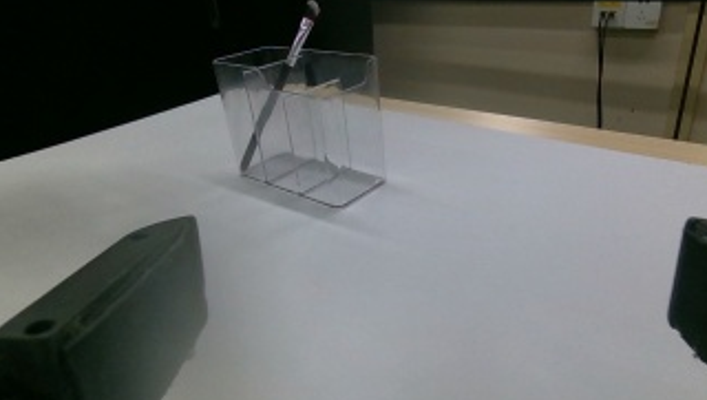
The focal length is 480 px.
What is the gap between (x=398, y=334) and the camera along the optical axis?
23.6 centimetres

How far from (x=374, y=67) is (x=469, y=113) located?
0.265m

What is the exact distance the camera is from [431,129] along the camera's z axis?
48.3 cm

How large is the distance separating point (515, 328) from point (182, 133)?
1.463 ft

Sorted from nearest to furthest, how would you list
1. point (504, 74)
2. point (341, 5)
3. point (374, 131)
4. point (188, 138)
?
1. point (374, 131)
2. point (188, 138)
3. point (341, 5)
4. point (504, 74)

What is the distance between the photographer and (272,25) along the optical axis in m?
1.136

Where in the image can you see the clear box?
(305, 129)

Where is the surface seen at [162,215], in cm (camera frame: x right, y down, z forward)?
(-14.6, 1.2, 38.2)

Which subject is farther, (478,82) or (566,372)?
(478,82)

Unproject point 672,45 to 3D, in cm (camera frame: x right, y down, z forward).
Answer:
(84.9, -41.3, 120.6)

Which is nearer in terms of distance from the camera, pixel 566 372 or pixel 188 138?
pixel 566 372

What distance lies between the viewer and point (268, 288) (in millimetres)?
282

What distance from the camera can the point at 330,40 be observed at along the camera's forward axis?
1.282 metres

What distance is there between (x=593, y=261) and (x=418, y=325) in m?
0.111

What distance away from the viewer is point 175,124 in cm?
59.3

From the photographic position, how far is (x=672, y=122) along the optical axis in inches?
50.50

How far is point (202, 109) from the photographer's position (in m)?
0.641

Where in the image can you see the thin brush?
(281,87)

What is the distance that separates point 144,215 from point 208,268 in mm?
110
